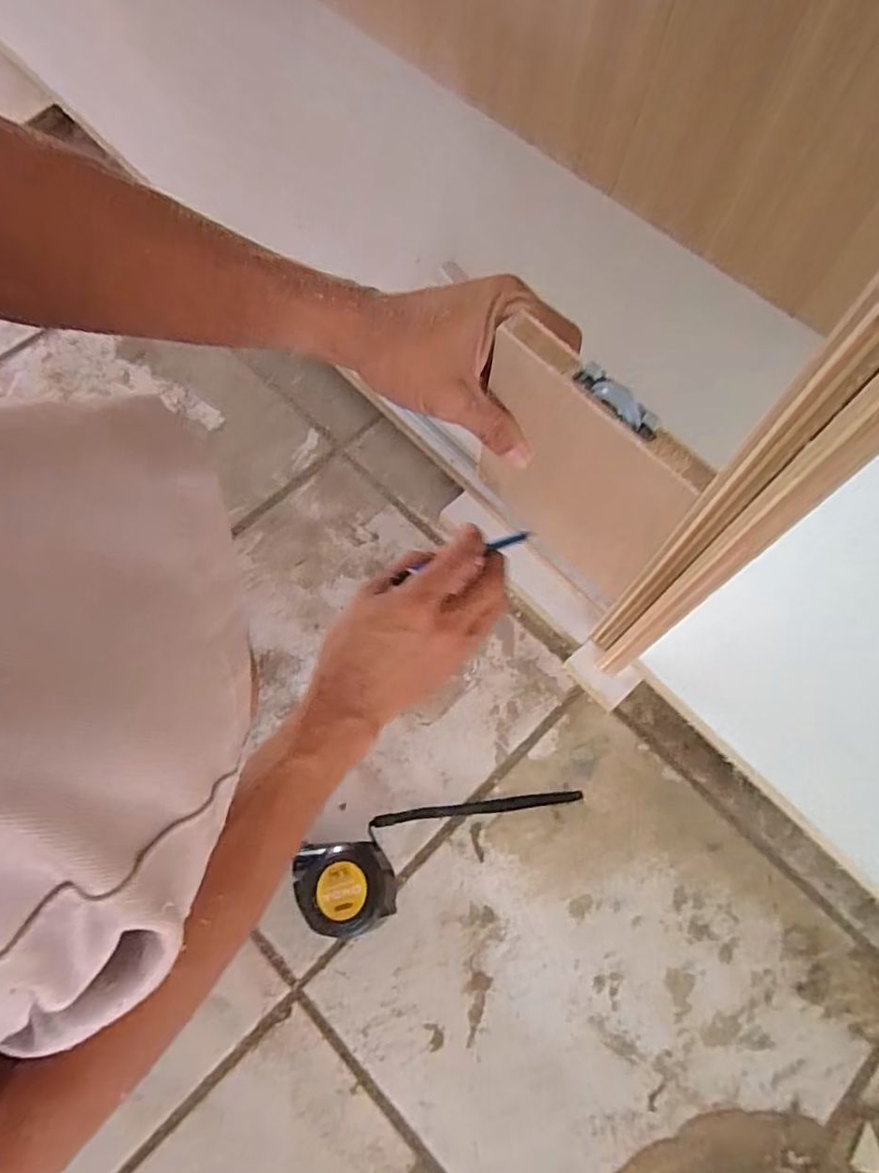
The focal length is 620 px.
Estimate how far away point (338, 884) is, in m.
0.40
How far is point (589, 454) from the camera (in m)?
0.37
